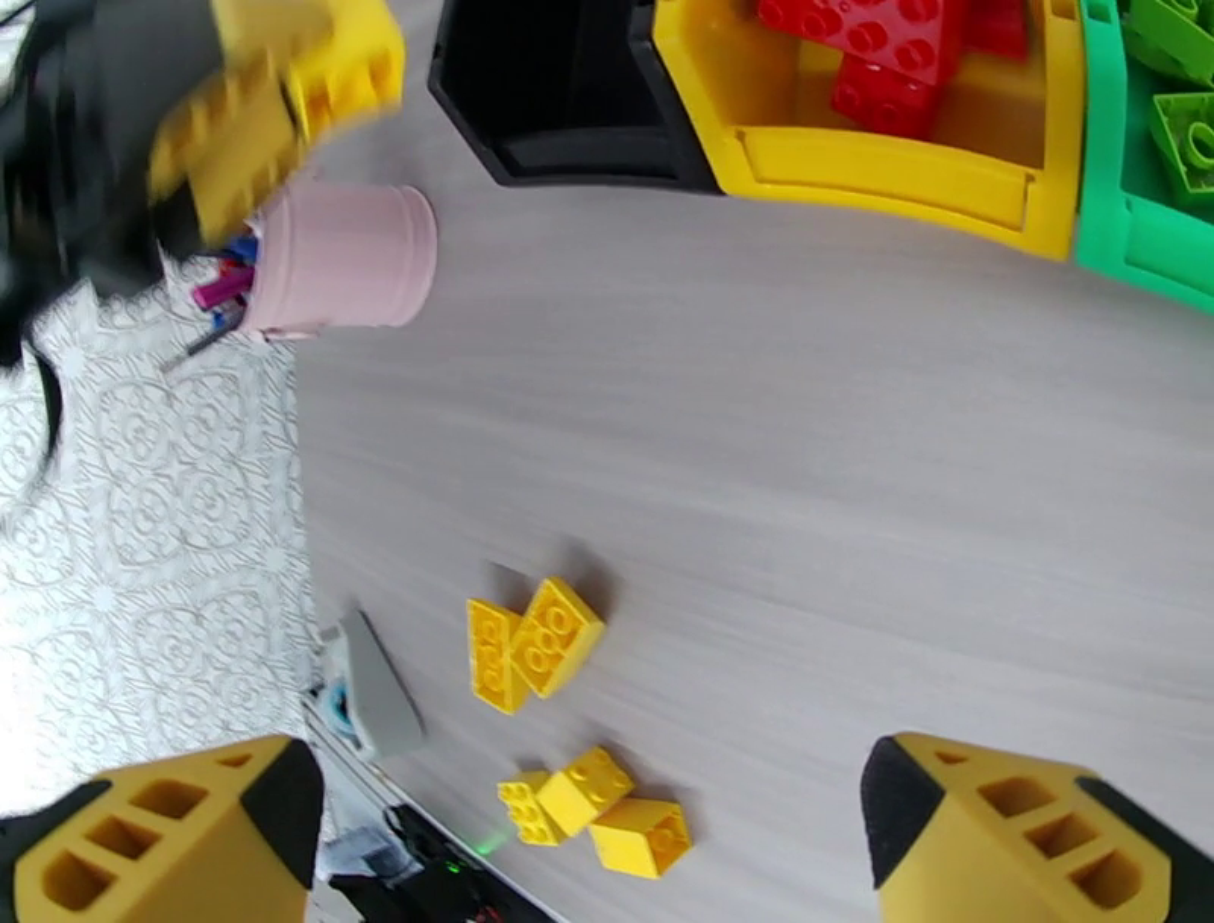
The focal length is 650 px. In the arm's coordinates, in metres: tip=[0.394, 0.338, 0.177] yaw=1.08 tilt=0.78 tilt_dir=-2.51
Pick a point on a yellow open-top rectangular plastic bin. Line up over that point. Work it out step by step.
Yellow open-top rectangular plastic bin: pixel (996, 170)
Spot straight below the gripper: (908, 547)
Gap right in the picture ≈ 0.037 m
Gap up in the picture ≈ 0.119 m
Picture right, in the arm's axes = (cos(yaw), sin(yaw)) = (cos(1.08), sin(1.08)) = (0.471, 0.882)
Picture up, in the arm's axes = (-sin(yaw), cos(yaw)) = (-0.882, 0.471)
Move = gap right × picture right + gap up × picture up = 0.037 × (0.471, 0.882) + 0.119 × (-0.882, 0.471) = (-0.088, 0.089) m
Goal = tip + move = (0.394, 0.338) + (-0.088, 0.089) = (0.306, 0.427) m
Distance to move = √((-0.088)² + 0.089²) = 0.125 m
Lined up before the move (within 0.02 m)? 0.125 ≥ 0.02, so no
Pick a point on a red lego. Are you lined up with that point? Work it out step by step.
Red lego: pixel (882, 100)
Spot straight below the gripper: (908, 547)
Gap right in the picture ≈ 0.002 m
Gap up in the picture ≈ 0.149 m
Picture right, in the arm's axes = (cos(yaw), sin(yaw)) = (cos(1.08), sin(1.08)) = (0.471, 0.882)
Picture up, in the arm's axes = (-sin(yaw), cos(yaw)) = (-0.882, 0.471)
Move = gap right × picture right + gap up × picture up = 0.002 × (0.471, 0.882) + 0.149 × (-0.882, 0.471) = (-0.130, 0.072) m
Goal = tip + move = (0.394, 0.338) + (-0.130, 0.072) = (0.264, 0.410) m
Distance to move = √((-0.130)² + 0.072²) = 0.149 m
Lined up (within 0.02 m)? 0.149 ≥ 0.02, so no
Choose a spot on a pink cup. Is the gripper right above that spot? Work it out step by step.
Pink cup: pixel (348, 257)
Spot straight below the gripper: (908, 547)
Gap right in the picture ≈ -0.270 m
Gap up in the picture ≈ 0.125 m
Picture right, in the arm's axes = (cos(yaw), sin(yaw)) = (cos(1.08), sin(1.08)) = (0.471, 0.882)
Picture up, in the arm's axes = (-sin(yaw), cos(yaw)) = (-0.882, 0.471)
Move = gap right × picture right + gap up × picture up = -0.270 × (0.471, 0.882) + 0.125 × (-0.882, 0.471) = (-0.237, -0.179) m
Goal = tip + move = (0.394, 0.338) + (-0.237, -0.179) = (0.157, 0.159) m
Distance to move = √((-0.237)² + (-0.179)²) = 0.297 m
Lined up (within 0.02 m)? 0.297 ≥ 0.02, so no
